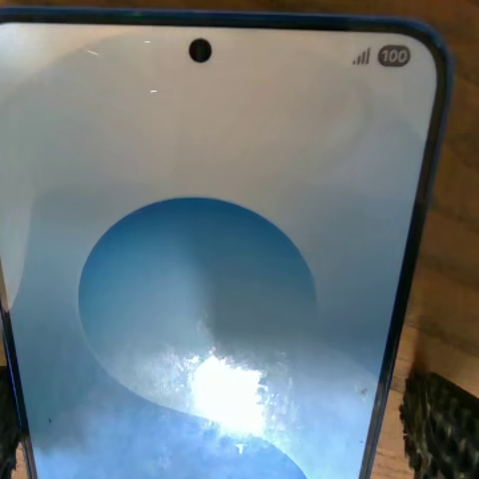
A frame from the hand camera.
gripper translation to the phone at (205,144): left 1 mm; up 56 mm; back 4 mm
